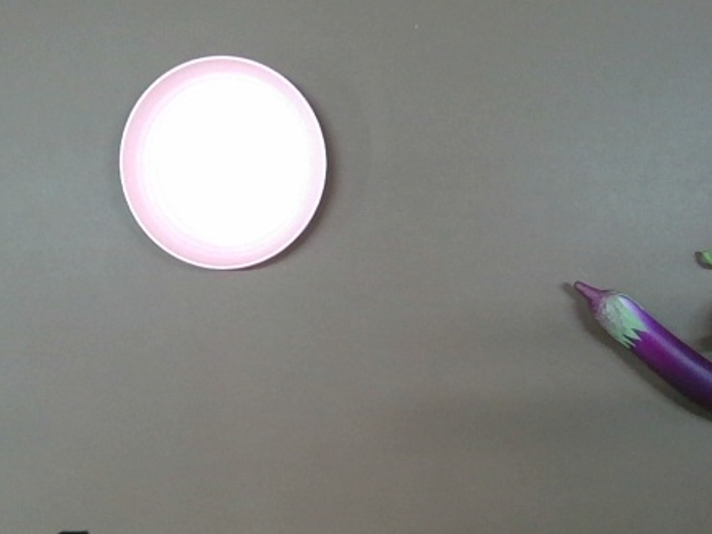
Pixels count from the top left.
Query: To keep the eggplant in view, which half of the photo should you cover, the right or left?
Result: Left
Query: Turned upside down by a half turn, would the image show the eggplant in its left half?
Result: Yes
